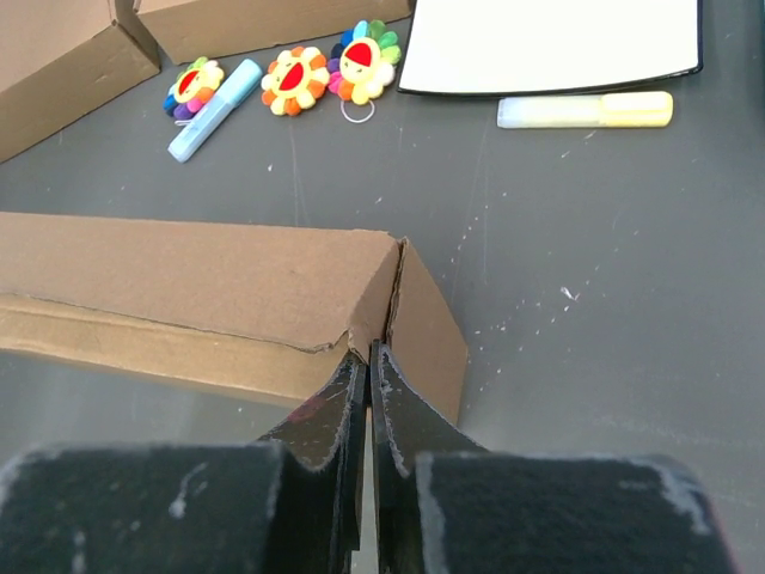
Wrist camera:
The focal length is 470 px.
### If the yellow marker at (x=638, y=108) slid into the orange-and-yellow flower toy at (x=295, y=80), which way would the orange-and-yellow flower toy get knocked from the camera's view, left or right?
left

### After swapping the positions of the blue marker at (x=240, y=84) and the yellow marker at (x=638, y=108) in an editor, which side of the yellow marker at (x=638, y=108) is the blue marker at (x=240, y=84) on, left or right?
right

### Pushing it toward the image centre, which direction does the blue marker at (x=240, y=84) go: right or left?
right

